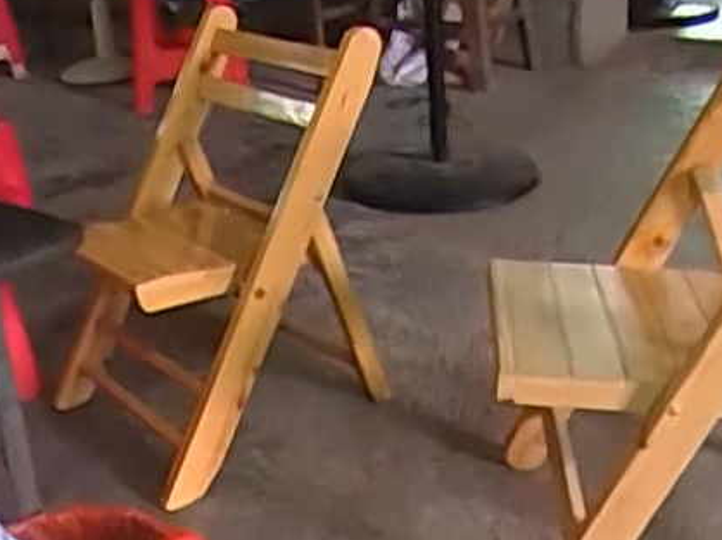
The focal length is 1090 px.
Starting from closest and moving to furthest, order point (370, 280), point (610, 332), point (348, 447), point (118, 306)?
point (610, 332) < point (348, 447) < point (118, 306) < point (370, 280)

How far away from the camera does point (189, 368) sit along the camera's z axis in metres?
1.555

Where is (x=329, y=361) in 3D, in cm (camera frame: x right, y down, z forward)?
(-4.9, 13.9, 166.9)

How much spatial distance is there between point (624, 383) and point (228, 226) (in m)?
0.727

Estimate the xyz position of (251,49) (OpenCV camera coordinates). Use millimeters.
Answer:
(-154, -311, 1513)

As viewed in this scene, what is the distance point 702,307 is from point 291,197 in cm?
51.6

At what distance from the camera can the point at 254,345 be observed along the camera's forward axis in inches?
55.63

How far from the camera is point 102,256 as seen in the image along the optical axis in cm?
145.7

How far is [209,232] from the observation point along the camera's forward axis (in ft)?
5.325

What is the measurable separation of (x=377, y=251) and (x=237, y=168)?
0.838m

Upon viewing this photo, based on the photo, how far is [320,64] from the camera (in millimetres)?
1442

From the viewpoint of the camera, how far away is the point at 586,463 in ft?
4.882

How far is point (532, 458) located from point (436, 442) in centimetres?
15.0

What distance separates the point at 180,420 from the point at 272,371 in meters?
0.205

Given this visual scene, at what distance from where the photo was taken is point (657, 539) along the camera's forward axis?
48.92 inches

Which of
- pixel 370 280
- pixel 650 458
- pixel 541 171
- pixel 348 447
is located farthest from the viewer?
pixel 541 171

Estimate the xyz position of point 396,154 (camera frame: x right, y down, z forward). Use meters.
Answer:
(0.081, -0.268, 2.507)

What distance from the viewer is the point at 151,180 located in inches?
64.17

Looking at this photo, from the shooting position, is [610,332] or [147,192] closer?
[610,332]

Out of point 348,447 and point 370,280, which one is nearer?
point 348,447

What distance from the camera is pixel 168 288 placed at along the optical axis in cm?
133.8

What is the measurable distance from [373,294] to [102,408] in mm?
526

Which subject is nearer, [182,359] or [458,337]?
[182,359]
